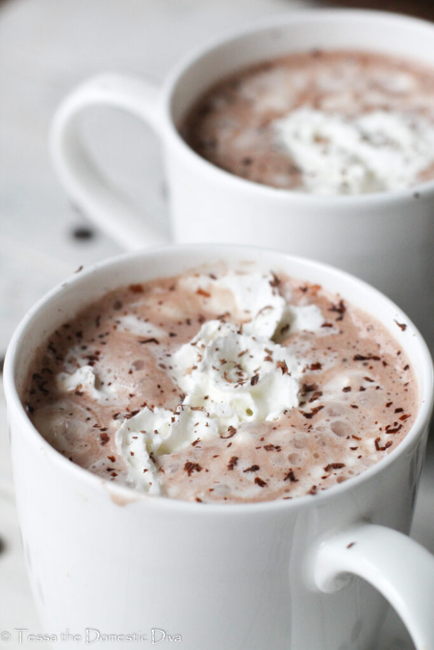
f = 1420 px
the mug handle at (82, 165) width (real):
3 cm
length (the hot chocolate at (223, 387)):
8 cm
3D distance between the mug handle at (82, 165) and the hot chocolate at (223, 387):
14 cm
